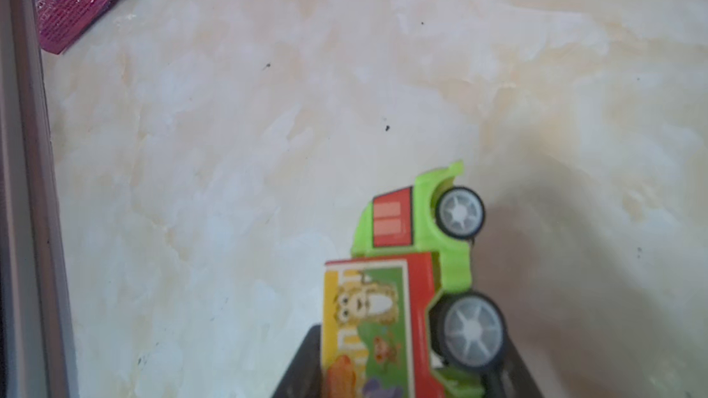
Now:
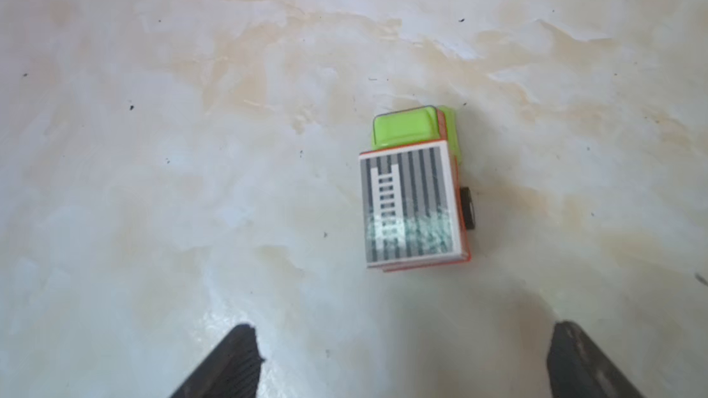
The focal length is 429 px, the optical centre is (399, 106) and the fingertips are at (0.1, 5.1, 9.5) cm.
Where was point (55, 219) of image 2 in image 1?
[298, 244]
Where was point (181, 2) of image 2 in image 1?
[450, 2]
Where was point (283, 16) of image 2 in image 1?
[602, 39]
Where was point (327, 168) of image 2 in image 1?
[688, 289]
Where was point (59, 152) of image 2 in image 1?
[303, 164]
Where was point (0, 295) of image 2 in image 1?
[238, 318]
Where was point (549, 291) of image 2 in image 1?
out of view
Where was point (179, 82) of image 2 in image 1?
[448, 106]
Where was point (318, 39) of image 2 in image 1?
[665, 81]
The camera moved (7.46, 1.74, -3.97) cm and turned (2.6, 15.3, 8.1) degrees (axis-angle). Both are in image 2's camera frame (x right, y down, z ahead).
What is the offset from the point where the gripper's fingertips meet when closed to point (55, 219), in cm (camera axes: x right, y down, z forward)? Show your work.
Same point in image 1: (298, 244)
Lens distortion: small
With the camera's turn undone = (298, 244) rotated by (-2.6, -15.3, -8.1) degrees = (189, 304)
Shift in x = 189 - 55 = 134 px
Pixels from centre = 189 - 399 = -210 px
Depth = (focal length * move right - pixels from centre * move ahead) / shift = (429 * 7.46 - (-210) * (-3.97)) / 134 = (3200.34 - 833.7) / 134 = 2366.64 / 134 = 17.7 cm
Right of the camera ≈ -14.2 cm
Down from the camera ≈ 4.4 cm
From the fingertips = (right, down, depth) - fingertips = (-14.2, 4.4, 17.7) - (0.1, 5.1, 9.5) = (-14.3, -0.7, 8.2) cm
Would the fingertips close on that exact spot? no
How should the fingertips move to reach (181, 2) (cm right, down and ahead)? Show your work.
Same point in image 1: (450, 2)
Lens distortion: small
With the camera's turn undone = (450, 2) rotated by (-2.6, -15.3, -8.1) degrees = (321, 24)
Shift in x = 321 - 181 = 140 px
Pixels from centre = 321 - 399 = -78 px
Depth = (focal length * move right - pixels from centre * move ahead) / shift = (429 * 7.46 - (-78) * (-3.97)) / 140 = (3200.34 - 309.66) / 140 = 2890.68 / 140 = 20.6 cm
Right of the camera ≈ -10.5 cm
Down from the camera ≈ -4.7 cm
From the fingertips = (right, down, depth) - fingertips = (-10.5, -4.7, 20.6) - (0.1, 5.1, 9.5) = (-10.6, -9.8, 11.1) cm
Would the fingertips close on that exact spot? no
